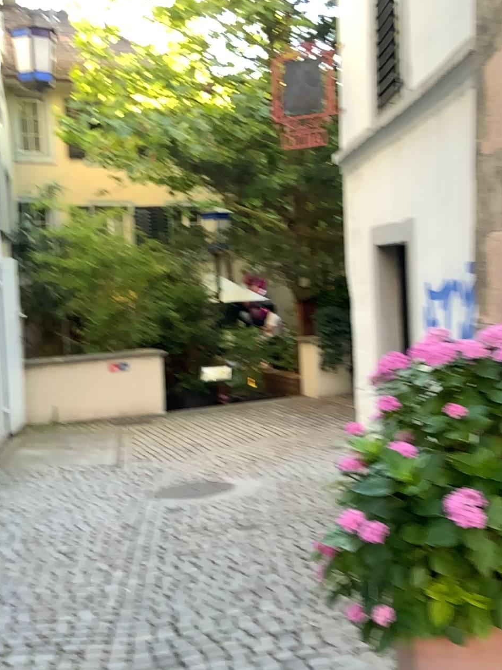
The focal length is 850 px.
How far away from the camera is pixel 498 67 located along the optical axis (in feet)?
10.5

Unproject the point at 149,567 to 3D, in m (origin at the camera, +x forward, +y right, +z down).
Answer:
(5.02, -0.59, 1.37)

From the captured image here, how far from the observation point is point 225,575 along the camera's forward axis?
187 inches

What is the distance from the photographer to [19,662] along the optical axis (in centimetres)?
369

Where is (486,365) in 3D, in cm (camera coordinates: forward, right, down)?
(270, 76, 10)

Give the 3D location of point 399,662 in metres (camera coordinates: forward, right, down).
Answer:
(2.92, 0.52, 1.14)

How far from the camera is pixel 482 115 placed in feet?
11.2

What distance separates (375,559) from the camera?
2792mm

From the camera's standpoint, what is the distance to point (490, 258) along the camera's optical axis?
11.1 feet

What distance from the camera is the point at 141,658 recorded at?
12.1 ft

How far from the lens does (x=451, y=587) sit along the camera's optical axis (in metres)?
2.60

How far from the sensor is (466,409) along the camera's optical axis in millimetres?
2745
